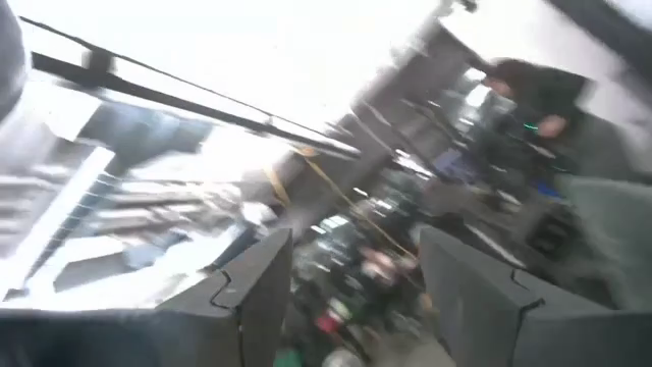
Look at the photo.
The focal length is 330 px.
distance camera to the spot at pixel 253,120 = 227.4cm.
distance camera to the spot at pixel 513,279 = 6.9cm.
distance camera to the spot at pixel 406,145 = 408.0cm.
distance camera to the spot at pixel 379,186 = 422.1cm.
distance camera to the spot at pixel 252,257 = 8.1cm.
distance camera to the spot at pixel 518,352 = 6.1cm.
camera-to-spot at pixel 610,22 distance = 48.7cm.
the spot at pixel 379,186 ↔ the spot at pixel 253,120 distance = 231.6cm.
